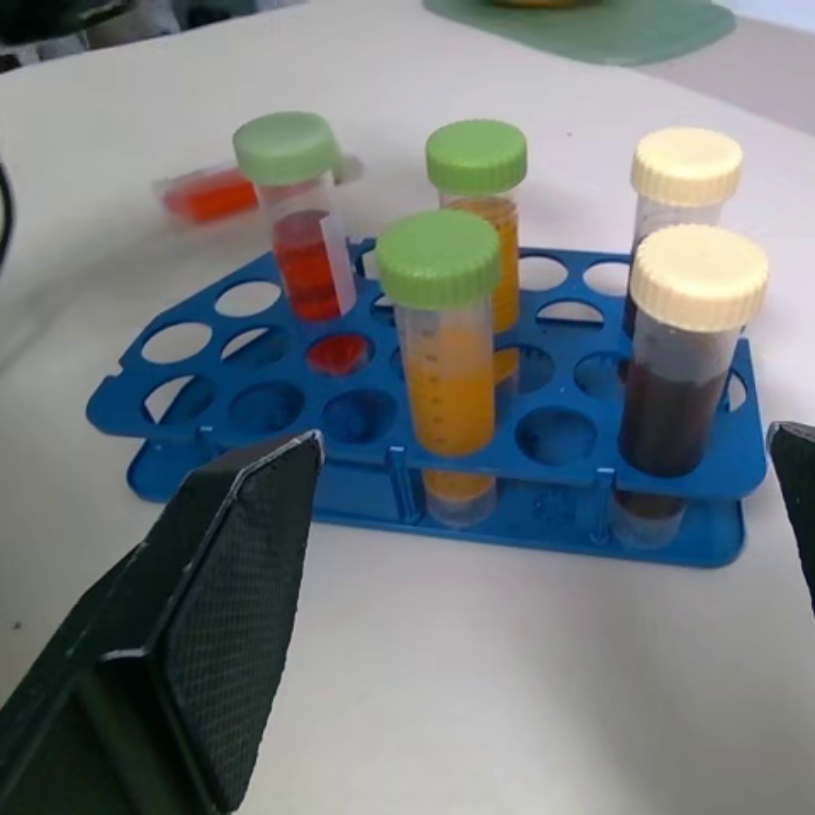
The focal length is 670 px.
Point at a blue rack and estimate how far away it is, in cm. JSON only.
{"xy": [364, 496], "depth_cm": 24.0}
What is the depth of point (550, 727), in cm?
20.1
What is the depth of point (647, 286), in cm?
17.9
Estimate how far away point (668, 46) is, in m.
0.595
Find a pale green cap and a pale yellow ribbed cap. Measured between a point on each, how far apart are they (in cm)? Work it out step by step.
Pale green cap: pixel (438, 258), depth ~ 17.7 cm
Pale yellow ribbed cap: pixel (700, 279), depth ~ 17.2 cm
Gap in the image plane ~ 6.8 cm
Depth gap = 17.7 - 17.2 = 0.5 cm
Total distance = sqrt(gap in the image plane**2 + depth gap**2) = sqrt(6.8**2 + 0.5**2) = 6.8 cm
